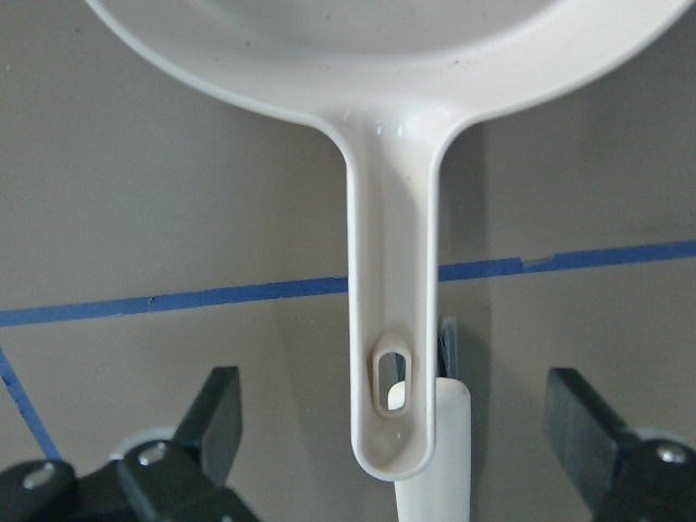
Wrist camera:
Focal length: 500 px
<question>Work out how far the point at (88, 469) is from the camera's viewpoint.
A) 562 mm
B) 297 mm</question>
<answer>B</answer>
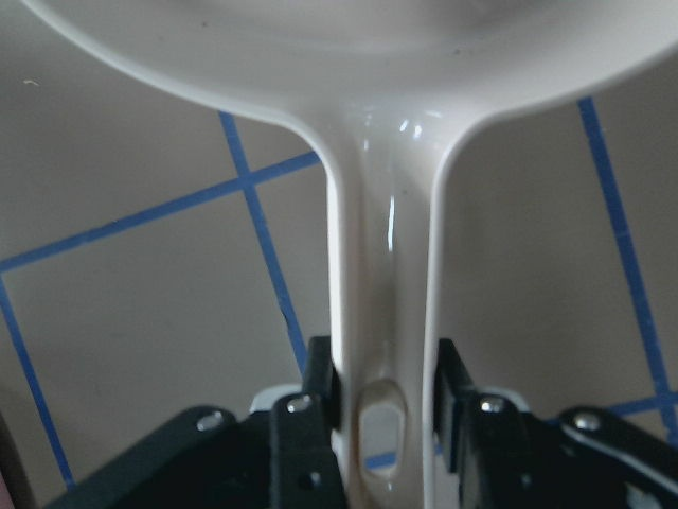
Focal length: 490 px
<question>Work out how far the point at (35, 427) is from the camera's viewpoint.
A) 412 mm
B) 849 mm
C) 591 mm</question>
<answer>A</answer>
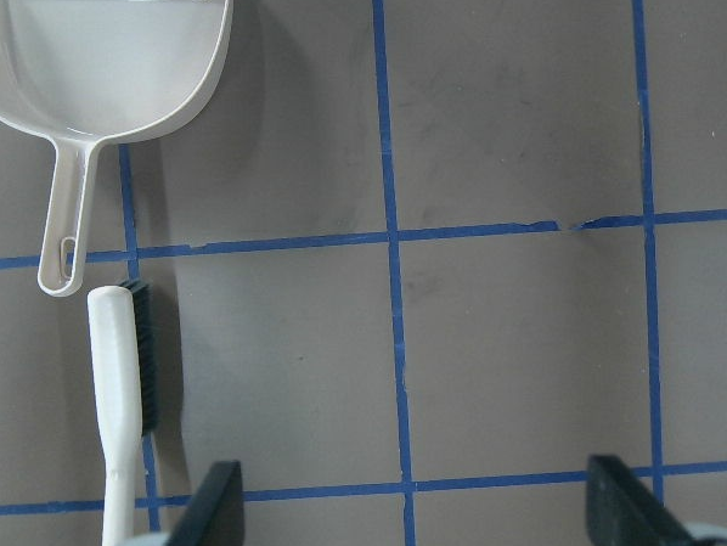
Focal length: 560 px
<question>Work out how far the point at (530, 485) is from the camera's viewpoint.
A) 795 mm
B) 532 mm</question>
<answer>B</answer>
